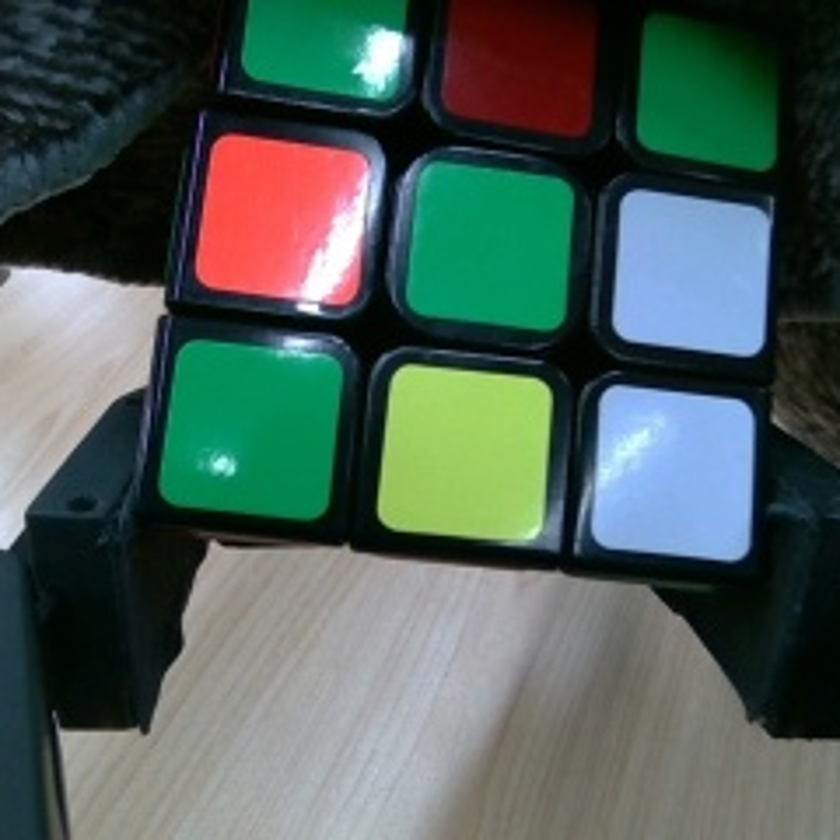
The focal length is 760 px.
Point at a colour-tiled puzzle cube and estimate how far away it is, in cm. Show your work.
Location: (463, 355)
Opposite edges: (172, 245), (771, 305)
Span in pixels = sqrt((771 - 172)^2 + (305 - 245)^2) = 602 px
True span ≈ 6.1 cm
Distance from the camera = focal length * true span / span in pixels = 760 * 6.1 / 602 = 7.7 cm
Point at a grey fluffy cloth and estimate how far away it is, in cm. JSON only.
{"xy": [36, 92], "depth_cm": 8.9}
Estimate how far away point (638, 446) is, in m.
0.076
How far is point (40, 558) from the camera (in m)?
0.075
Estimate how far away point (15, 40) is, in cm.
8.7
